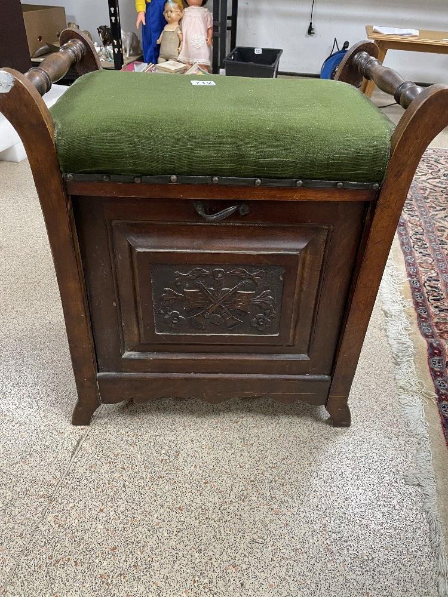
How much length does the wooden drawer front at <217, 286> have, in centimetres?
40.0cm.
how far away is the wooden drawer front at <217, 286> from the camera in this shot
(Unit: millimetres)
1077mm.
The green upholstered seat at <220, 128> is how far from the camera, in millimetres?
970mm.
